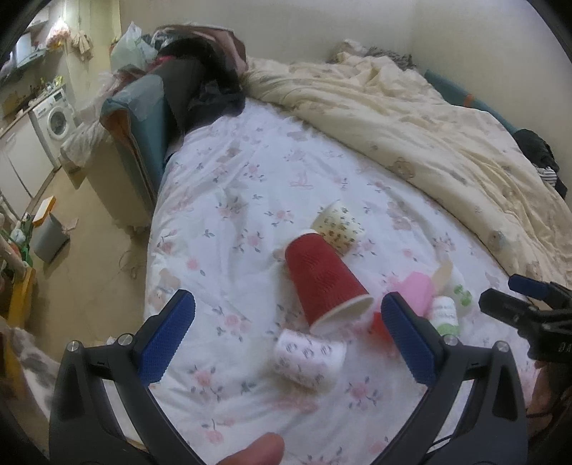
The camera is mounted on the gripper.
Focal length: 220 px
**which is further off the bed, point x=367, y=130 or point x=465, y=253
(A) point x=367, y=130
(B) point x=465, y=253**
A

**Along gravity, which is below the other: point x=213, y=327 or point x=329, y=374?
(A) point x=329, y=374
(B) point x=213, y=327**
B

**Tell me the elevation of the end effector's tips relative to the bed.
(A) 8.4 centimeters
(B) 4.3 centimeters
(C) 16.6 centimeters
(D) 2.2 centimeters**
C

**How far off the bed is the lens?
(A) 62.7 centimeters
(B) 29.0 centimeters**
B

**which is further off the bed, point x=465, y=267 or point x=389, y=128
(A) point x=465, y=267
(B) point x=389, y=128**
B

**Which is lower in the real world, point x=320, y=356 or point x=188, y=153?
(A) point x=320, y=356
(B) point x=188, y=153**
B

